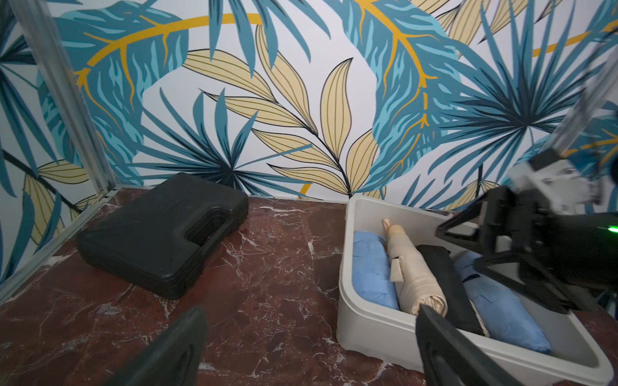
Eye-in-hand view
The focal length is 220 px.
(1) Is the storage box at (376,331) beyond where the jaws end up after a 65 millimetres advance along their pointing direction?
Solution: Yes.
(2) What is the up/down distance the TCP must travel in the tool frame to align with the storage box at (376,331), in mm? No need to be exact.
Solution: Down by 174 millimetres.
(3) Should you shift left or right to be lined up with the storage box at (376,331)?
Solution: Right.
